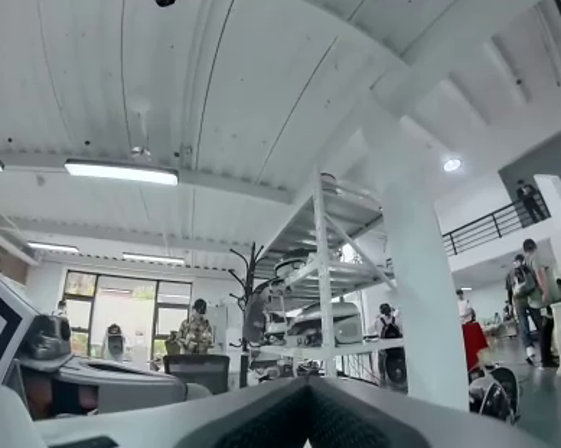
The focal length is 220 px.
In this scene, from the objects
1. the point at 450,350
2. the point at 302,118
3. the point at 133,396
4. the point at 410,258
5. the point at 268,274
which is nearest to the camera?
the point at 133,396

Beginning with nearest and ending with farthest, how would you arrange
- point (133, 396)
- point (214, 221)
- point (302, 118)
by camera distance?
1. point (133, 396)
2. point (302, 118)
3. point (214, 221)

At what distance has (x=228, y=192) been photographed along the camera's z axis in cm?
240.6

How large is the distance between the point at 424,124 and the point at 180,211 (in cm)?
545.2

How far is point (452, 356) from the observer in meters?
0.650

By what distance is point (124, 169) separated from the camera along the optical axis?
178.2cm

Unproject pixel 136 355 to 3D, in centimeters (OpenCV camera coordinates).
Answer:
(-327.0, 267.7, 383.9)

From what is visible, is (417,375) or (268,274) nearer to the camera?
(417,375)

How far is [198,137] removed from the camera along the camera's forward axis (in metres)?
1.986

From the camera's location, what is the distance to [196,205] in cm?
293.9

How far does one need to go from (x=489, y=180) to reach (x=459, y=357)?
20.533ft

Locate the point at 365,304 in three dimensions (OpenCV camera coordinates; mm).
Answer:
(2471, 2319, 5699)

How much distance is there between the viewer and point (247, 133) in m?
1.972

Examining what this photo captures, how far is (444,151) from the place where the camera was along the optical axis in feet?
15.475

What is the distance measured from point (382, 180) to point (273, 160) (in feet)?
4.262

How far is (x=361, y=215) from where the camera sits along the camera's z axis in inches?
53.21

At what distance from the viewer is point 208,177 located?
2371 mm

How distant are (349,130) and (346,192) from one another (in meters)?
0.791

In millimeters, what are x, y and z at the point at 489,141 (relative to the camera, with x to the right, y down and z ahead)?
(5363, -2500, 4226)

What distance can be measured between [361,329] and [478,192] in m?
6.220

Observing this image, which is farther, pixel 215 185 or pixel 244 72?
pixel 215 185

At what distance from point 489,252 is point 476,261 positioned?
403 millimetres

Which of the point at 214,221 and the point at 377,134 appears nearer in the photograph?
the point at 377,134
